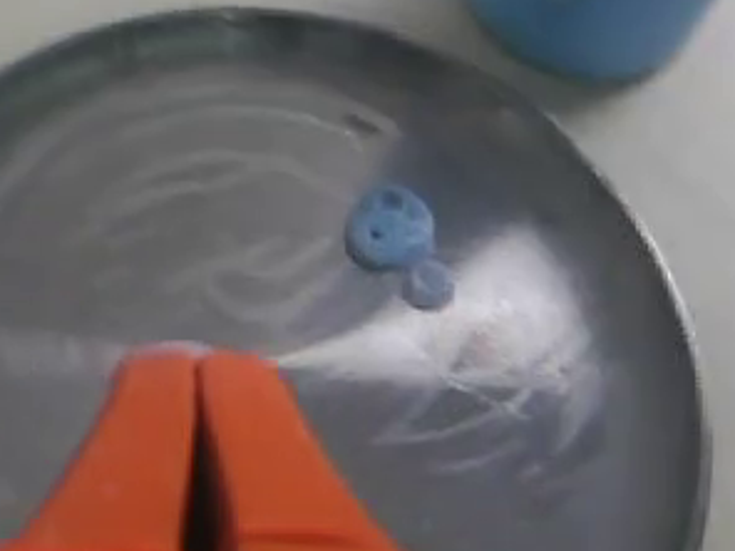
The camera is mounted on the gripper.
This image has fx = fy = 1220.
Q: Estimate the distance from the camera to the spot at x=569, y=378.
1) 15 inches
2) 3 inches
3) 5 inches
4) 9 inches
A: 1)
Q: In this photo, does the spot at x=609, y=239 lie less than 20 inches from the point the shot was taken from?
1) Yes
2) No
A: 1)
Q: Distance between the spot at x=6, y=100 and the spot at x=182, y=232 please
[inches] A rough figure will do.
A: 3 inches.
Q: In this image, is the spot at x=6, y=100 over 10 inches away from the camera?
1) No
2) Yes
A: 2)
Q: I'd like the distance from the camera to the spot at x=232, y=160.
1) 16 inches
2) 31 inches
3) 4 inches
4) 8 inches
A: 1)
